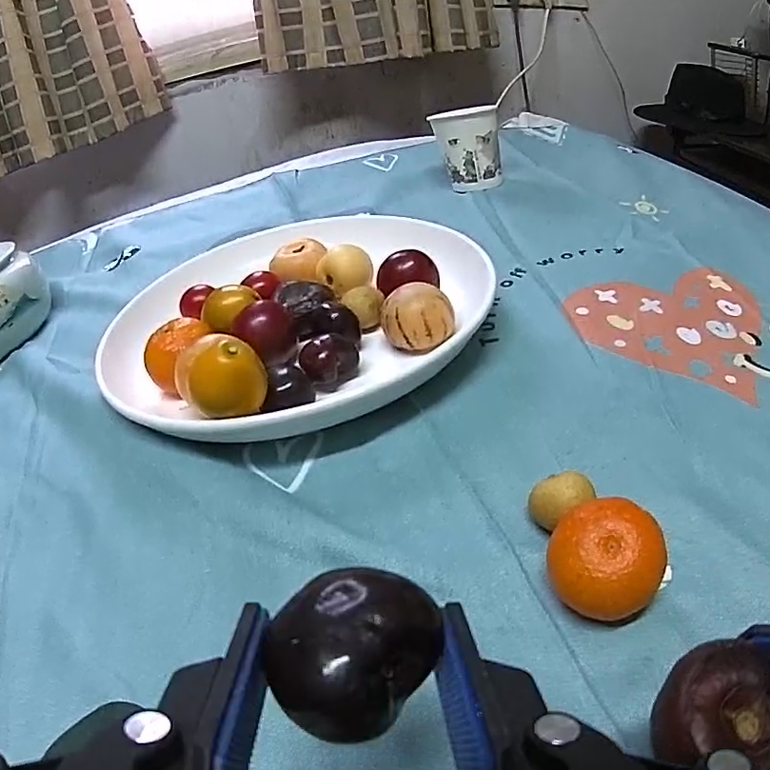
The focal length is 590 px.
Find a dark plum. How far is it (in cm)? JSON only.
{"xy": [352, 680], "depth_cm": 9.8}
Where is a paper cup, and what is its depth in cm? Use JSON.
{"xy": [466, 148], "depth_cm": 50.0}
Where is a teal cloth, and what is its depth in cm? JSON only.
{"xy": [65, 532], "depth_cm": 27.4}
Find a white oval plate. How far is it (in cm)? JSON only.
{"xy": [450, 346], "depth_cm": 27.6}
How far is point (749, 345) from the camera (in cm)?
29.6
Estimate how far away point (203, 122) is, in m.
0.987
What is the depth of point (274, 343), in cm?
31.9
